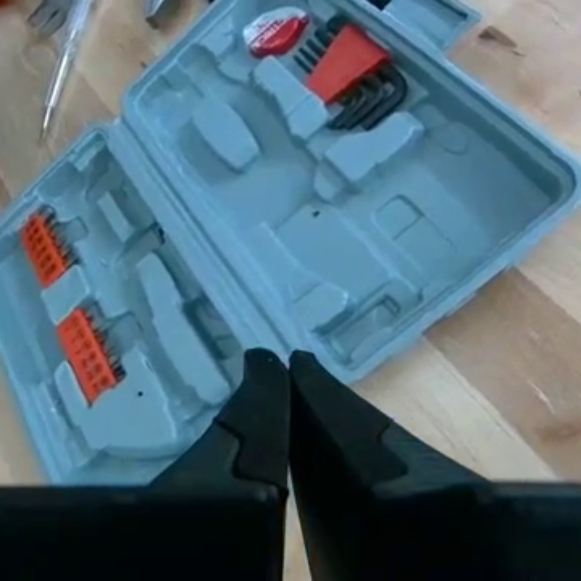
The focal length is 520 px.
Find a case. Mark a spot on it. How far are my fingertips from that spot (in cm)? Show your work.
Where the fingertips would meet: pixel (290, 380), depth ≈ 10.9 cm
Case: pixel (263, 228), depth ≈ 24.0 cm
Forward = object depth - fingertip depth = 24.0 - 10.9 = 13.1 cm
Right of the fingertips ≈ 0.0 cm
Down from the fingertips ≈ -4.7 cm
Distance = √(forward² + right² + down²) = √(13.1² + 0.0² + (-4.7)²) = 13.9 cm
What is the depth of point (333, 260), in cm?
22.5
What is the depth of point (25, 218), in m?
0.302
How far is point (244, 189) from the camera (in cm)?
25.5
